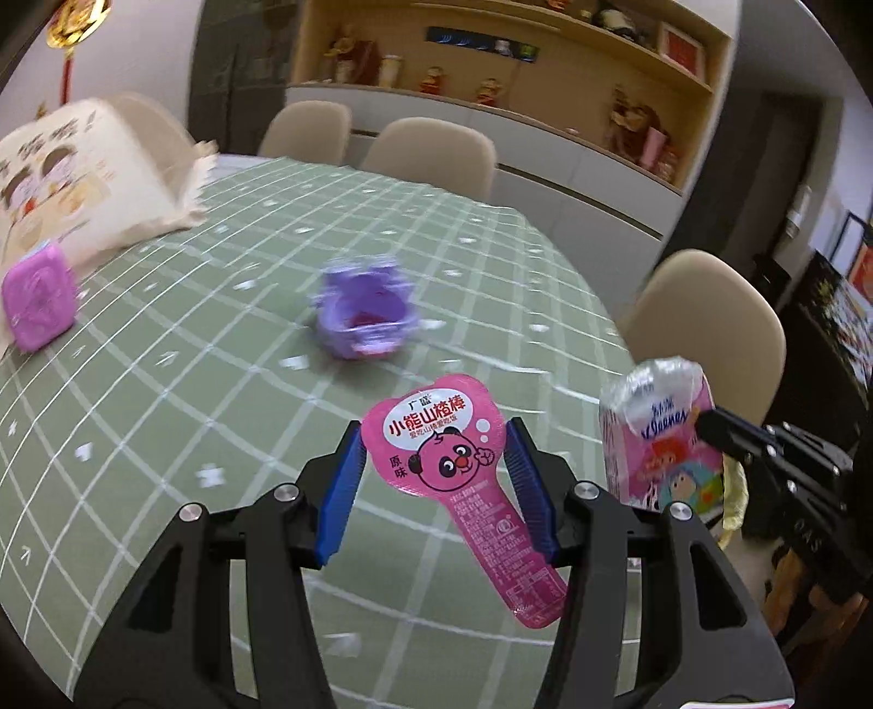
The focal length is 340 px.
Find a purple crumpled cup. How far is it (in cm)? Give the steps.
Position in the image: (363, 314)
Edge pixels: (316, 316), (412, 303)
Size in the image = sqrt((412 - 316)^2 + (316 - 303)^2) = 97 px
Physical size ≈ 6.8 cm
Distance = focal length * physical size / size in the image = 340 * 6.8 / 97 = 23.8 cm
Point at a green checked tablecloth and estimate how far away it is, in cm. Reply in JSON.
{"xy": [164, 409], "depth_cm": 16.0}
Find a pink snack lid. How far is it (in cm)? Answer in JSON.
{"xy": [445, 453], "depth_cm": 10.9}
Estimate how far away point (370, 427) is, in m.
0.113
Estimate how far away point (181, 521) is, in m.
0.057
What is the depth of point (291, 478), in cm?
15.9
